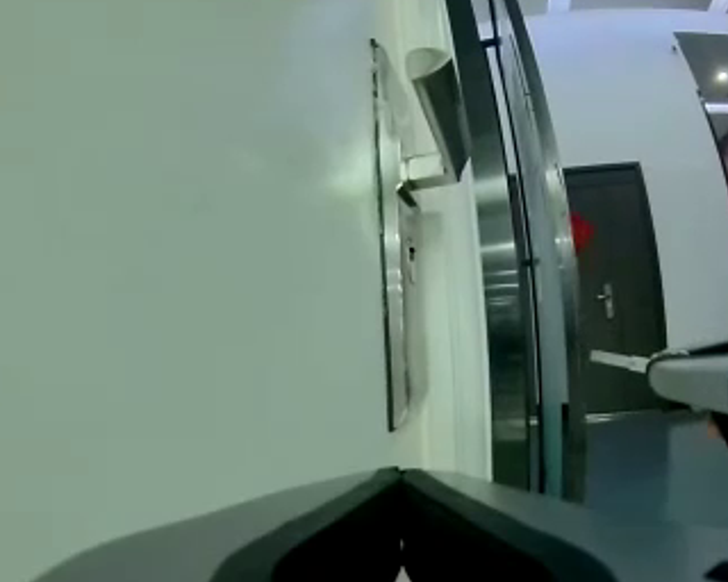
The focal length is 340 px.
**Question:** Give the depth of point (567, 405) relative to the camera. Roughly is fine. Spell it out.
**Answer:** twenty-two inches

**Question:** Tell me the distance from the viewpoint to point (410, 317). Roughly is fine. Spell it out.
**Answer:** eleven inches

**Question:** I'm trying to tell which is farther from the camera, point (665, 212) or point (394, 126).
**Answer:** point (665, 212)

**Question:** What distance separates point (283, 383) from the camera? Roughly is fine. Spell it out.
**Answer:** five inches

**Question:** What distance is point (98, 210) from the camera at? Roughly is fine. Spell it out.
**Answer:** three inches

